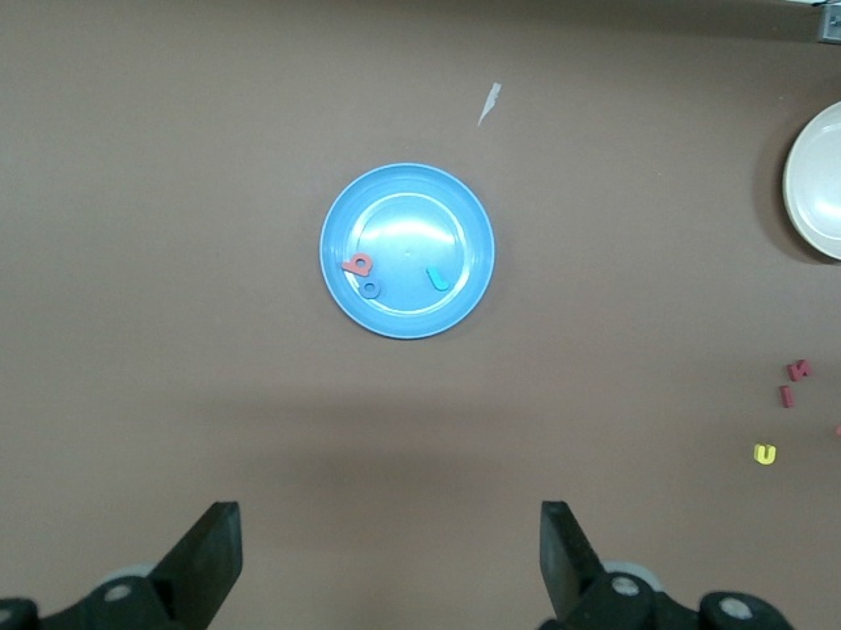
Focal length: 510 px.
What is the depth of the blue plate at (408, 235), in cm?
58.4
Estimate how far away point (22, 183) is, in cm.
56.2
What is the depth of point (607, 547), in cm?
64.1
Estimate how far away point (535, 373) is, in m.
0.620
